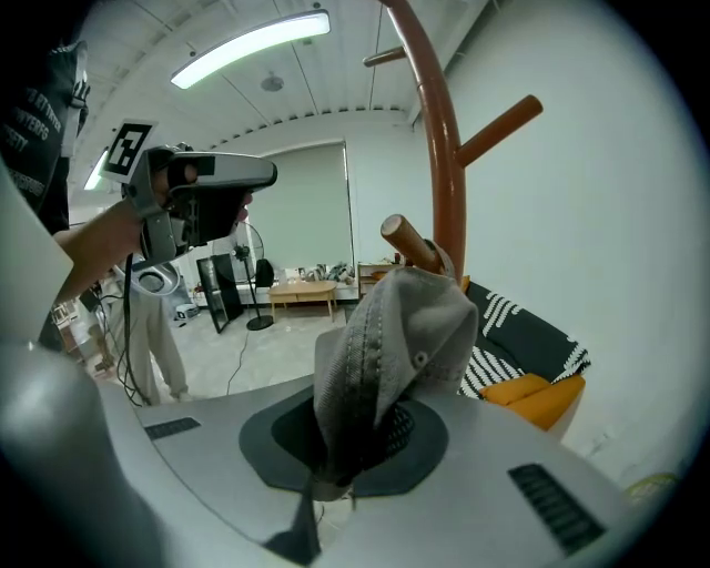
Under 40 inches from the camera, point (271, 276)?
Nope

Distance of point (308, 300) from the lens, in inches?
82 inches from the camera.

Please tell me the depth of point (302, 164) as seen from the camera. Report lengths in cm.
Close to 218 centimeters.

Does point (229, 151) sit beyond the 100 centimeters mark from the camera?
Yep

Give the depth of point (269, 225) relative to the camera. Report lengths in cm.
I'd estimate 245 centimeters.

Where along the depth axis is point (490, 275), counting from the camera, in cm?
That's 111 centimeters.

